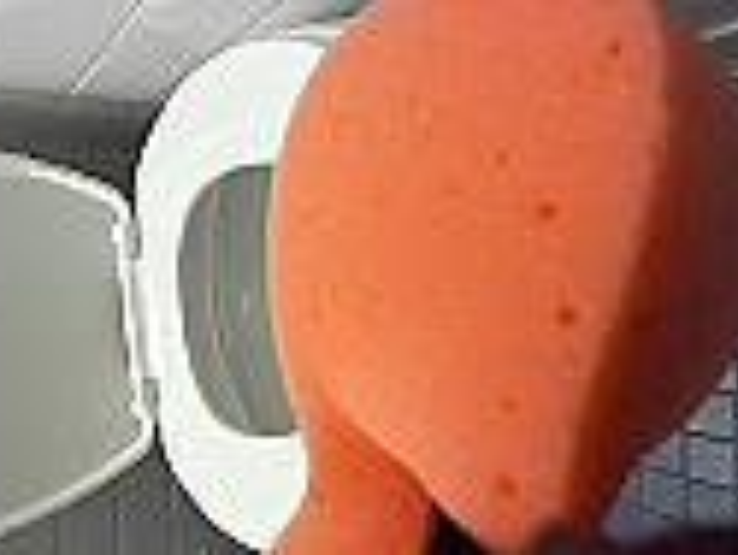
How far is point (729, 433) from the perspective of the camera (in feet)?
1.673

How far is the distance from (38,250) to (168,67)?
225 mm

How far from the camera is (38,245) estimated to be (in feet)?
1.746

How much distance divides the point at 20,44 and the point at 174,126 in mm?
139

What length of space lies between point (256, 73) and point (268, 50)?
2.1cm

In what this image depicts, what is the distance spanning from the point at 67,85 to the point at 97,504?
1.933 ft

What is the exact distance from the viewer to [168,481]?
0.842 meters

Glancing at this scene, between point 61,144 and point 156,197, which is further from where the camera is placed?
point 61,144

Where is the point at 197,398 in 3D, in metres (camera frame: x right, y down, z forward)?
(-0.156, 0.111, 0.478)

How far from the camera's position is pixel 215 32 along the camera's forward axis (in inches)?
17.25

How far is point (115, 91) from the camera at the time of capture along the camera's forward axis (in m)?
0.578

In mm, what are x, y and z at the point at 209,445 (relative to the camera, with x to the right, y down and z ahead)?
(-140, 148, 459)

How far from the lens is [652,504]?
572 millimetres

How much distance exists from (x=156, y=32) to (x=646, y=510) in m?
0.702

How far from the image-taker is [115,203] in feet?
1.808

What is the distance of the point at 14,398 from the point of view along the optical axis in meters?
0.507

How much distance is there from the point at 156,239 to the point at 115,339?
11.9 cm

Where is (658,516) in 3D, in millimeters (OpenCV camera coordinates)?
(332, 274, 569)

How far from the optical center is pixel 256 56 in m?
0.385

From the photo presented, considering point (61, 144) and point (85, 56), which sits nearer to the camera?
point (85, 56)
